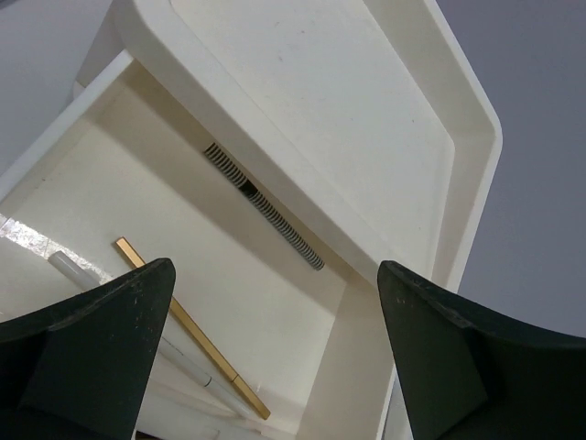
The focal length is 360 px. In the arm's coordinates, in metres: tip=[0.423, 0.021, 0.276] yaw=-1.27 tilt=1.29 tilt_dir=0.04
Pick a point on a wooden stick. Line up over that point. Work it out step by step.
Wooden stick: pixel (178, 312)
Going straight down, the gripper lands at: (174, 288)
Offset right in the picture ≈ 0.003 m
Offset up in the picture ≈ -0.014 m
Picture right, in the arm's axes = (cos(yaw), sin(yaw)) = (cos(-1.27), sin(-1.27)) = (0.296, -0.955)
Picture up, in the arm's axes = (-sin(yaw), cos(yaw)) = (0.955, 0.296)
Move = offset right × picture right + offset up × picture up = 0.003 × (0.296, -0.955) + (-0.014) × (0.955, 0.296) = (-0.012, -0.007) m
New position = tip + move = (0.423, 0.021) + (-0.012, -0.007) = (0.411, 0.014) m
Distance to move = √((-0.012)² + (-0.007)²) = 0.014 m
Lined up before moving (within 0.02 m)? 0.014 < 0.02, so yes
